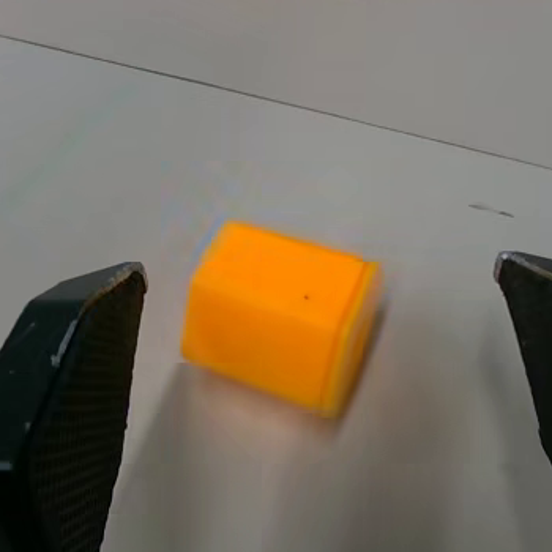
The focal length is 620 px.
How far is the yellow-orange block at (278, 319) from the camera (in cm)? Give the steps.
Real size ~ 2.8 cm
Edge pixels: (256, 390), (303, 239)
Size in the image = sqrt((303 - 256)**2 + (390 - 239)**2) = 158 px
Depth = focal length * real size / size in the image = 620 * 2.8 / 158 = 11.0 cm
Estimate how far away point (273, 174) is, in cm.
16.7
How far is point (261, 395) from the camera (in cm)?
12.0
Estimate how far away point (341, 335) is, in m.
0.10
